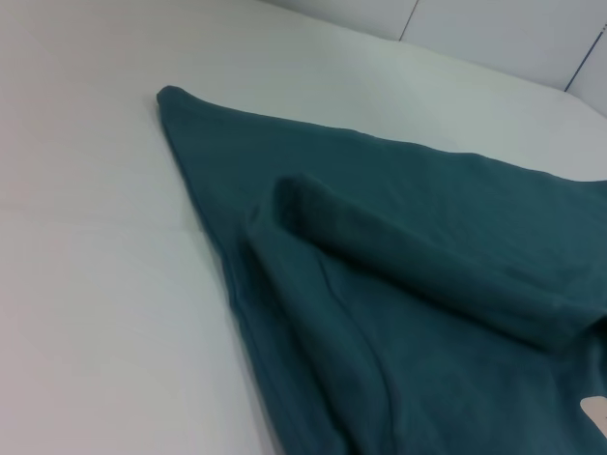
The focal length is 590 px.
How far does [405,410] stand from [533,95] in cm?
85.2

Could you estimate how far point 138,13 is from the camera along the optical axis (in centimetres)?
61.5

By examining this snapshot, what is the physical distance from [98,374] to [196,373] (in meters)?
0.040

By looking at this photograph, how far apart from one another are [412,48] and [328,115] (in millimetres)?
453

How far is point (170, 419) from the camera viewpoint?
0.229 m

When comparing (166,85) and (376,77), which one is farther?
(376,77)

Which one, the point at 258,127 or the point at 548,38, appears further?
the point at 548,38

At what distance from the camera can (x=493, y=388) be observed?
1.027 feet

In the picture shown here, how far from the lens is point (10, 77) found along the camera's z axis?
0.404 m

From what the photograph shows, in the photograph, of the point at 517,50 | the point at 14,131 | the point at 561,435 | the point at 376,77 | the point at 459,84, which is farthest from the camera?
the point at 517,50

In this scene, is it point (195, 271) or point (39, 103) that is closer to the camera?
point (195, 271)

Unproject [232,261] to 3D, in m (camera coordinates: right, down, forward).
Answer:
(-0.039, 0.018, 0.318)

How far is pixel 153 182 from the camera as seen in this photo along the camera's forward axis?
0.362 metres

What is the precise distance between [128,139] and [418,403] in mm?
250

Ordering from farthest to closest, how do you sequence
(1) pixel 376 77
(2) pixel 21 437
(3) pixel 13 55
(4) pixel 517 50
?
(4) pixel 517 50, (1) pixel 376 77, (3) pixel 13 55, (2) pixel 21 437

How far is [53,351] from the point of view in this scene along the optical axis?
23.5cm

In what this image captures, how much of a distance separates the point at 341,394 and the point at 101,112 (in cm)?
26.5

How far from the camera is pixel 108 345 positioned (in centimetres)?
24.7

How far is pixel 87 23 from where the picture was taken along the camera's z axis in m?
0.538

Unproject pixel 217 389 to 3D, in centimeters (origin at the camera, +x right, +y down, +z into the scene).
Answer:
(-3.6, 6.9, 24.9)

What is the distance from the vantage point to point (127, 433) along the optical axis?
0.218m

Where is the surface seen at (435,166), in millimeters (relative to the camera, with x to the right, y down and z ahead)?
(122, -57, 550)

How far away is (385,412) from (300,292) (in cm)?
8.0
